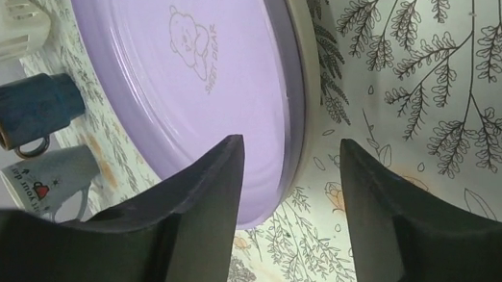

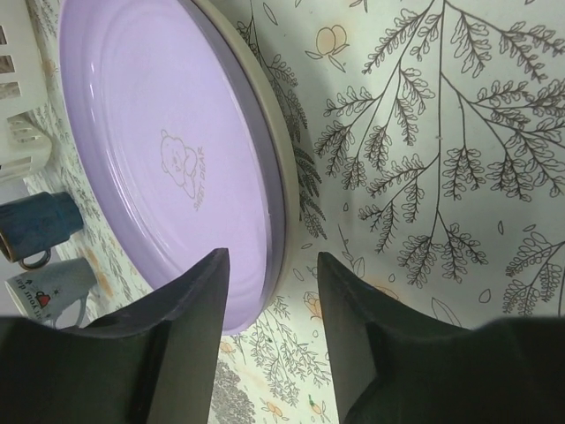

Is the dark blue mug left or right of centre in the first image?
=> left
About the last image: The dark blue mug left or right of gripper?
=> left
